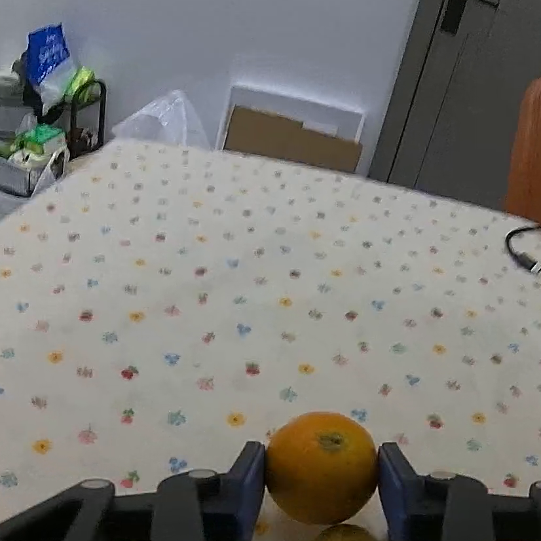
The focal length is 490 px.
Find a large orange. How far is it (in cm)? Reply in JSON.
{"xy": [320, 469], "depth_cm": 13.4}
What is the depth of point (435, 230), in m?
0.39
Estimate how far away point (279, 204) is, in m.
0.37
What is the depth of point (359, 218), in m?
0.38
